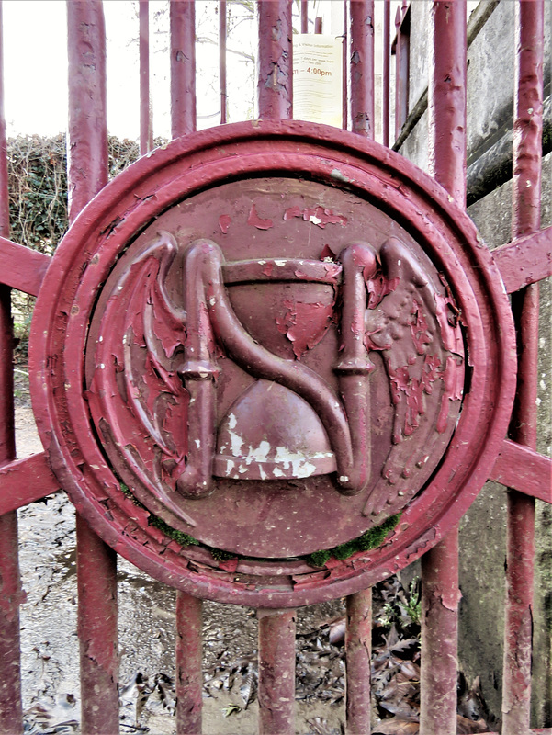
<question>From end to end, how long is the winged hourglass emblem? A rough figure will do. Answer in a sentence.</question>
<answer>I make the winged hourglass emblem about 26 cm.</answer>
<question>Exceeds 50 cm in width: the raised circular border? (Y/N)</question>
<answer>N</answer>
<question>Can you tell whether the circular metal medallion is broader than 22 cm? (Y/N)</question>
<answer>Y</answer>
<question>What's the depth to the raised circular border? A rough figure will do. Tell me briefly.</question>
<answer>Close to 37 cm.</answer>
